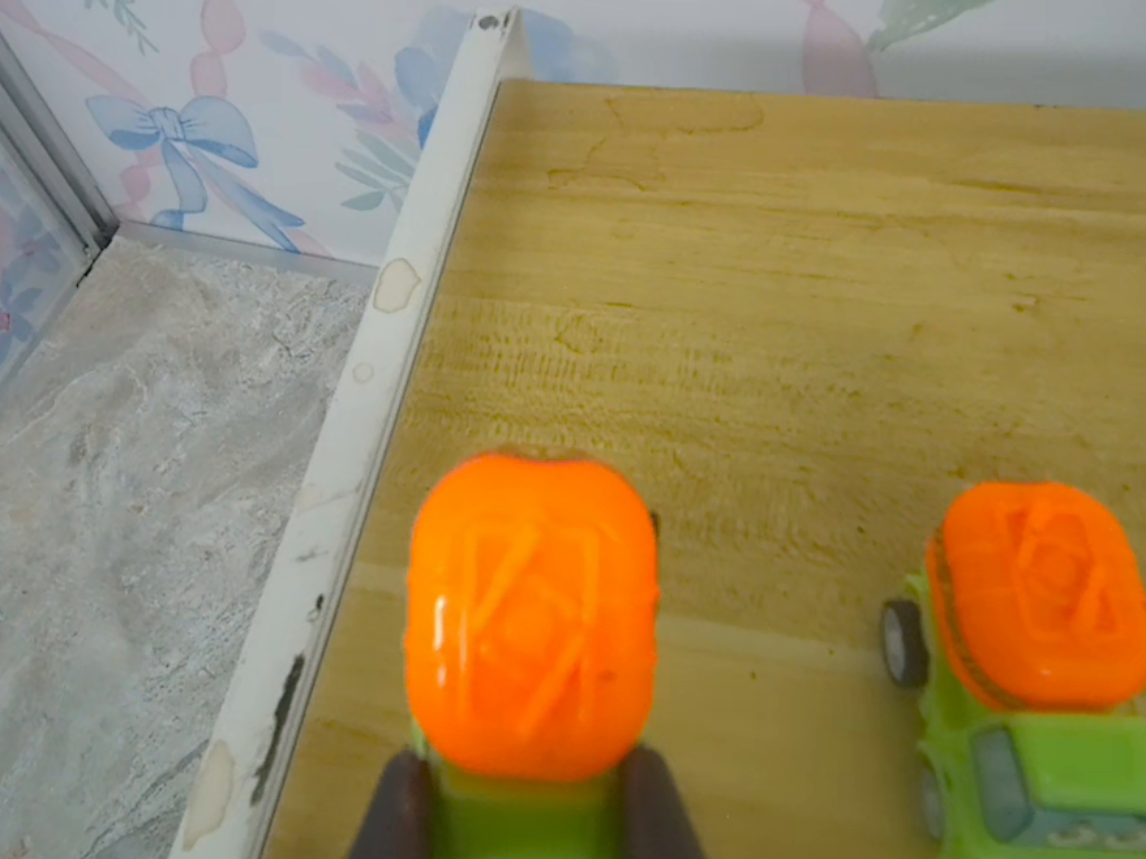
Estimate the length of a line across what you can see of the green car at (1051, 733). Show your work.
Actual size ≈ 2.9 cm
Edge pixels: (922, 765), (1129, 715)
Apparent size = √((1129 − 922)² + (765 − 715)²) = 213 px
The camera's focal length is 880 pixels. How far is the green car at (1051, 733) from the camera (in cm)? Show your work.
Distance from the camera = focal length × actual size / apparent size = 880 × 2.9 / 213 = 12.0 cm
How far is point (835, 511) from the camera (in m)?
0.17
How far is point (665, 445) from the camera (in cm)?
18.0
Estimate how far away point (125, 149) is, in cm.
68.8
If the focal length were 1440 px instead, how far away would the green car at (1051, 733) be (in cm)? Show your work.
Distance from the camera = focal length × actual size / apparent size = 1440 × 2.9 / 213 = 19.6 cm
